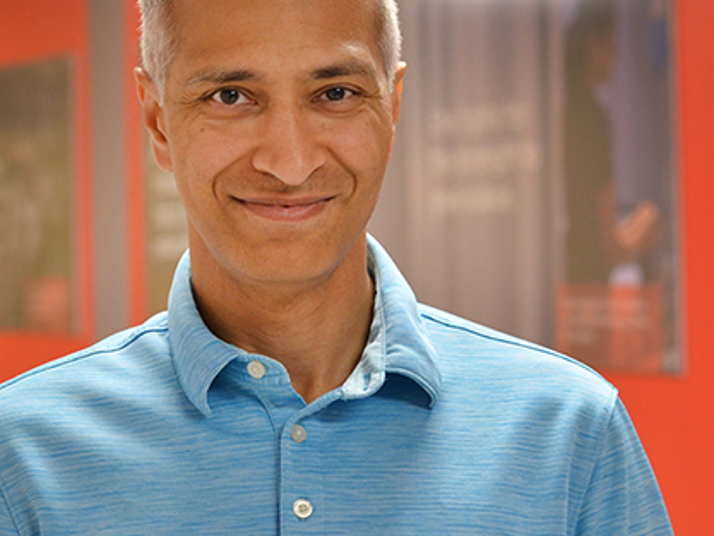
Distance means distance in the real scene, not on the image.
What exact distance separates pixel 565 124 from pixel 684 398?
740 mm

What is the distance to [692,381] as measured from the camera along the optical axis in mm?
2991

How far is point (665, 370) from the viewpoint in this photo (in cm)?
302

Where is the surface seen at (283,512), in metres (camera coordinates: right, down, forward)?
(-0.06, 0.19, 1.00)

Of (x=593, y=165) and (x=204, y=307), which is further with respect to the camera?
(x=593, y=165)

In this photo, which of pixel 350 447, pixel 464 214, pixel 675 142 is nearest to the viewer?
pixel 350 447

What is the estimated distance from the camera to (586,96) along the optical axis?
314cm

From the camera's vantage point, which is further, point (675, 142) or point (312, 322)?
point (675, 142)

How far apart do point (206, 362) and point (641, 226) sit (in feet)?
7.05

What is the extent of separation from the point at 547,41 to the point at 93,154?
2.24 meters

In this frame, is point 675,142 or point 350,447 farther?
point 675,142

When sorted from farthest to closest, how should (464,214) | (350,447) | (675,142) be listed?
(464,214), (675,142), (350,447)

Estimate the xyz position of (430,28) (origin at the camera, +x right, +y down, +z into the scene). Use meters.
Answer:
(0.20, -0.67, 3.57)

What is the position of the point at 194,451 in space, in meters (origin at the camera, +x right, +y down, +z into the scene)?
(-0.13, 0.14, 1.03)

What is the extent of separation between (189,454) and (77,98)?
412 centimetres

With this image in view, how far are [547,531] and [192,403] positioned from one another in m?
0.30

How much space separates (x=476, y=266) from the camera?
3.45 meters

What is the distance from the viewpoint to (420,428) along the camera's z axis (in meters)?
1.06

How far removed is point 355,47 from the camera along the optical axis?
105 cm

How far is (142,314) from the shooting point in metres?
4.71

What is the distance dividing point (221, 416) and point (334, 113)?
0.26 metres

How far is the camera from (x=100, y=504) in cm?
101

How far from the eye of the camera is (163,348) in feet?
3.68
